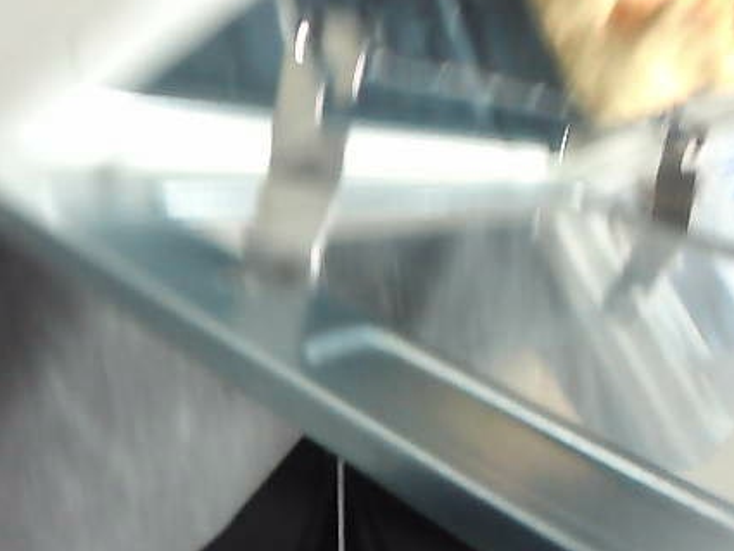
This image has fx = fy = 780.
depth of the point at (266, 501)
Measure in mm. about 92mm
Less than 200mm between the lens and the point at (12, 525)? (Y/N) Y
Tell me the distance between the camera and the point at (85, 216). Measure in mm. about 130mm
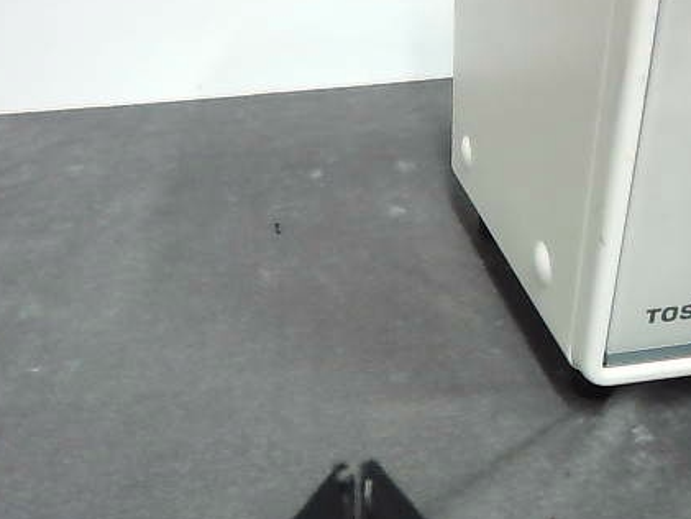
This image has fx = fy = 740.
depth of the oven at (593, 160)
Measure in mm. about 241mm
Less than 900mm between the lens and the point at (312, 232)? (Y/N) Y
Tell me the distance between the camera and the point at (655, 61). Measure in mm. about 217mm
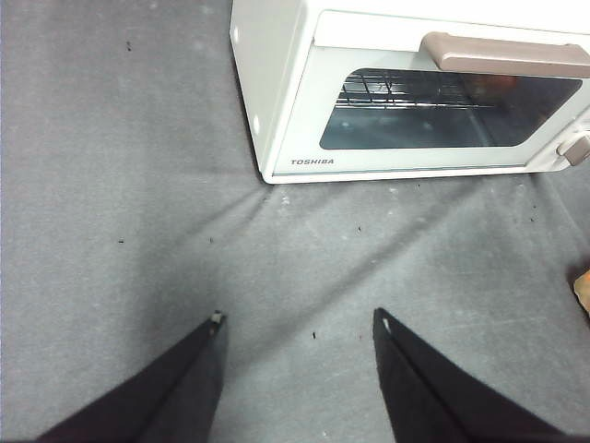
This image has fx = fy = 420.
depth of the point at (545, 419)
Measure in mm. about 357mm
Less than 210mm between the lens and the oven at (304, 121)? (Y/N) N
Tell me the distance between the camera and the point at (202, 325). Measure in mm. about 106mm
